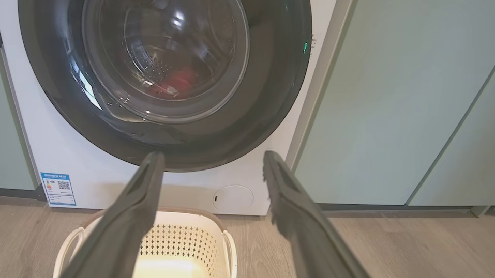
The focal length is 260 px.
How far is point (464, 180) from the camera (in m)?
0.768
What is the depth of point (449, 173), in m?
0.744
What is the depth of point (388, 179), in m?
0.726
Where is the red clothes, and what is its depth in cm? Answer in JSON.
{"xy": [173, 82], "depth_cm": 53.1}
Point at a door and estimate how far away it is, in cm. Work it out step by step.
Pixel: (274, 53)
Endpoints: (29, 61), (308, 61)
Span in the image = 308 - 29 = 279 px
Actual span ≈ 49.1 cm
Depth = focal length · actual span / span in the image = 260 · 49.1 / 279 = 45.8 cm
